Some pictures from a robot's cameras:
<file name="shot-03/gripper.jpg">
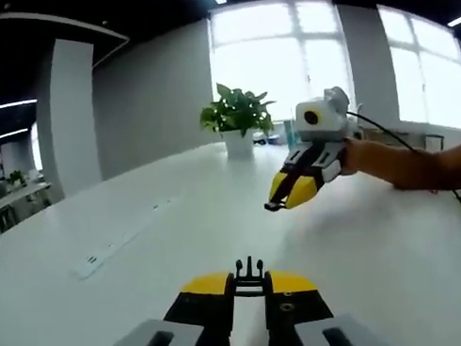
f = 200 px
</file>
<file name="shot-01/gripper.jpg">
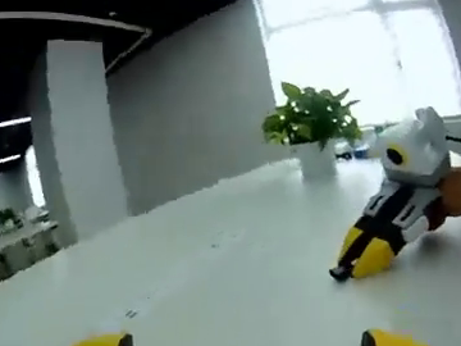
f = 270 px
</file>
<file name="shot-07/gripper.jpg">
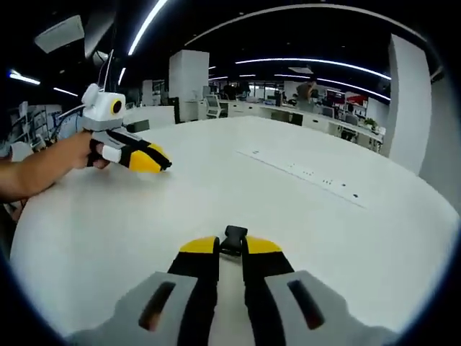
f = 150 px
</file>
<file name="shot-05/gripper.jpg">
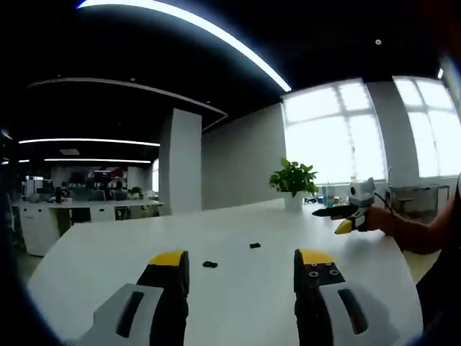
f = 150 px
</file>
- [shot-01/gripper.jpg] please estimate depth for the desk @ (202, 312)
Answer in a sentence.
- The desk @ (202, 312) sits about 26 centimetres away.
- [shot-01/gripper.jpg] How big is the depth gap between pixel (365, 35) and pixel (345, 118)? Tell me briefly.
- Approximately 106 centimetres.
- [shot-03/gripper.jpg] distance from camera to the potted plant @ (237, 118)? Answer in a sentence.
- It's roughly 85 centimetres from the lens.
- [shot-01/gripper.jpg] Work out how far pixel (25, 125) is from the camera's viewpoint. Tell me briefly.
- 412 centimetres.
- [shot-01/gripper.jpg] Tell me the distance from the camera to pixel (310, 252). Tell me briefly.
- Somewhere near 34 centimetres.
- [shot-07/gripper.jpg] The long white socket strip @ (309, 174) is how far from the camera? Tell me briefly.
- 26 centimetres from the camera.
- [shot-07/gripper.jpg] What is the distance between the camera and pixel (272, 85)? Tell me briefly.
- About 460 centimetres.
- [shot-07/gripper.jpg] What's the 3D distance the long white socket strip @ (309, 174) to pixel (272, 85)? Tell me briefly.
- Straight line: 551 centimetres.
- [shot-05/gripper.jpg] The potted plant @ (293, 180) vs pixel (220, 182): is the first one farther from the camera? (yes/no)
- no
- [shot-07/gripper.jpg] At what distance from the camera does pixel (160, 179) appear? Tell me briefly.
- 23 centimetres.
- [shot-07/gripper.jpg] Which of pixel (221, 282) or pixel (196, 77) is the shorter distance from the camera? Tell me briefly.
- Closer: pixel (221, 282)
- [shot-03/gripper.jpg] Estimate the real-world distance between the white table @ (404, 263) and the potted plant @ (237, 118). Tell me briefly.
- Around 80 centimetres.
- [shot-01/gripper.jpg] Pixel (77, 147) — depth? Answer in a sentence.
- It's 221 centimetres away.
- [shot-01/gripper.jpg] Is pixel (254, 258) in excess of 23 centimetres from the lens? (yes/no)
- yes
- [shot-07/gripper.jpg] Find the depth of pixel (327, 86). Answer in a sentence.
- Pixel (327, 86) sits about 410 centimetres away.
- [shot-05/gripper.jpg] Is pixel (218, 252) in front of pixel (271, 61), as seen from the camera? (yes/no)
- yes
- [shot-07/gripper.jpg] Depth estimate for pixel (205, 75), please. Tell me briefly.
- Close to 409 centimetres.
